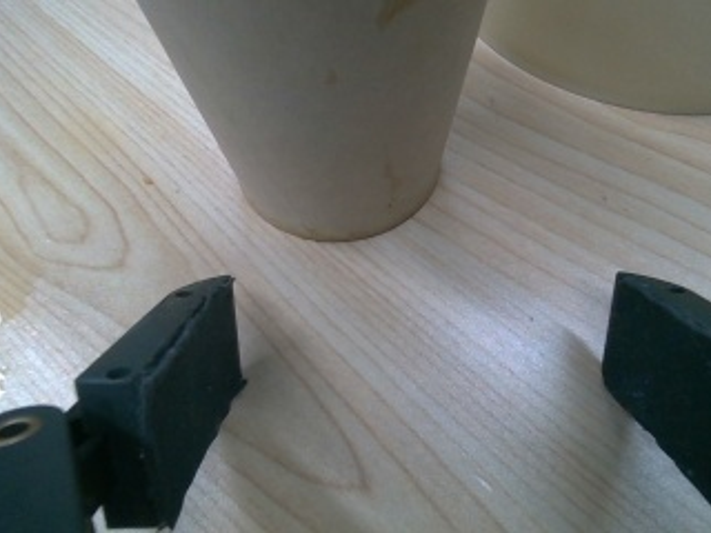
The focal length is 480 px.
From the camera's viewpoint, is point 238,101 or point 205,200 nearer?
point 238,101

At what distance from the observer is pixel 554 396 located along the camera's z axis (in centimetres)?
9.8

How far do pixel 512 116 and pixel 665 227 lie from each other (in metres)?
0.051

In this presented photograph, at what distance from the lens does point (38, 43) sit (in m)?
0.162

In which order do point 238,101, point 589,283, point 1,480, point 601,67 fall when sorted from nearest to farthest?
1. point 1,480
2. point 238,101
3. point 589,283
4. point 601,67

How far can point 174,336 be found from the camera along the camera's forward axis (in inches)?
2.67

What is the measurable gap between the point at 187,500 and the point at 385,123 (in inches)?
3.10

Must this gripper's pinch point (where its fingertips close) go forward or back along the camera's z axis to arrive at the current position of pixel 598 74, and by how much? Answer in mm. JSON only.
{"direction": "forward", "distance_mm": 21}

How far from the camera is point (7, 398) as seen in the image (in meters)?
0.103

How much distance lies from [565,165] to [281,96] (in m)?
0.086

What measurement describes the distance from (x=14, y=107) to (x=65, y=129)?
0.066 ft

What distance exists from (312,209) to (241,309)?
0.028 meters

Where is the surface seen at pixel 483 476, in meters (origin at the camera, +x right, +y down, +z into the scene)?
(0.025, 0.040, 0.092)

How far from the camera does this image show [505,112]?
13.9 cm

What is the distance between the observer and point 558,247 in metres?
0.115

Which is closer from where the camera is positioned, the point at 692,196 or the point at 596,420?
the point at 596,420

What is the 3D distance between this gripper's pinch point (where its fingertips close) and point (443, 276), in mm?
8

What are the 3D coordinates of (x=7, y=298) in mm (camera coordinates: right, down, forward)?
(-80, 7, 115)

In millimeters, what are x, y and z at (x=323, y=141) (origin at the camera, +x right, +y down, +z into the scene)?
(-6, -22, 85)

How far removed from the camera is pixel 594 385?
9.9 cm

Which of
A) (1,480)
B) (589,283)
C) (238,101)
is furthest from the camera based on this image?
(589,283)

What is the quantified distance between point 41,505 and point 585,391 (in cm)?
9.3

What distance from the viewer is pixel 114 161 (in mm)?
135

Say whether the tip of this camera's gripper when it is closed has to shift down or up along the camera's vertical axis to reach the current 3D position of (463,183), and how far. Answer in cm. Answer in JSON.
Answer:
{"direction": "up", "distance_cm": 2.8}

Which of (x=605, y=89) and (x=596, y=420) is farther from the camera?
(x=605, y=89)

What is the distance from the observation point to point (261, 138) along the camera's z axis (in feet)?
0.286

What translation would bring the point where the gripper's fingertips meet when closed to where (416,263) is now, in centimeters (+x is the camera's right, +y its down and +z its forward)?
(0.0, -0.7, 0.3)
